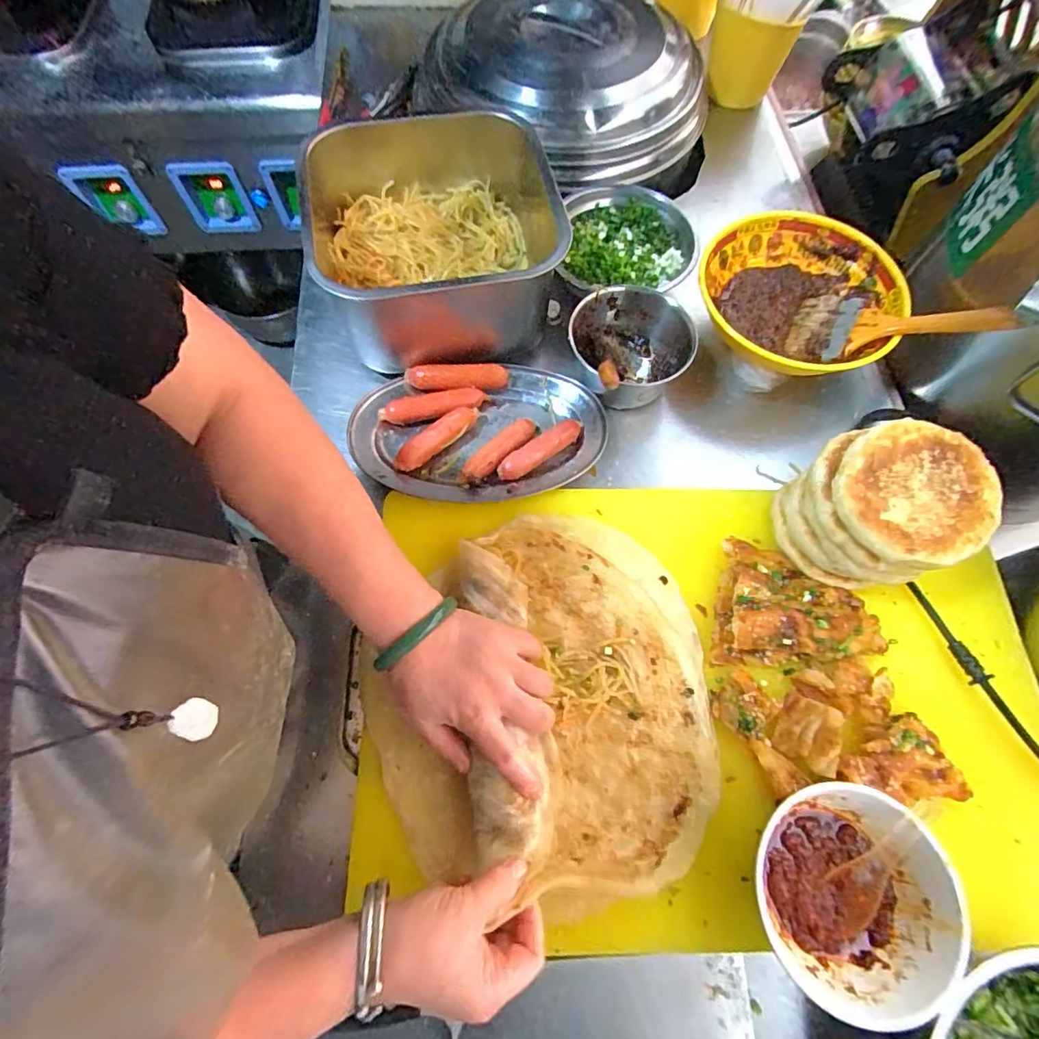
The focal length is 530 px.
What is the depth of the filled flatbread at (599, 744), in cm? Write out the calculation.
Opposite edges: (553, 517), (553, 919)
Actual span ≈ 31.4 cm
Apparent span = 919 − 517 = 402 px
Depth = focal length × actual span / apparent span = 530 × 31.4 / 402 = 41.4 cm
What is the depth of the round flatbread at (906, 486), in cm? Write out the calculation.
Opposite edges: (833, 494), (1002, 494)
Actual span ≈ 12.3 cm
Apparent span = 1002 − 833 = 169 px
Depth = focal length × actual span / apparent span = 530 × 12.3 / 169 = 38.6 cm
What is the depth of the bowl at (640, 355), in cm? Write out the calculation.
Opposite edges: (567, 341), (698, 341)
Actual span ≈ 13.4 cm
Apparent span = 698 − 567 = 131 px
Depth = focal length × actual span / apparent span = 530 × 13.4 / 131 = 54.2 cm
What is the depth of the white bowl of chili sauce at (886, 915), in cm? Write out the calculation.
Opposite edges: (865, 786), (865, 1030)
Actual span ≈ 16.6 cm
Apparent span = 1030 − 786 = 244 px
Depth = focal length × actual span / apparent span = 530 × 16.6 / 244 = 36.1 cm
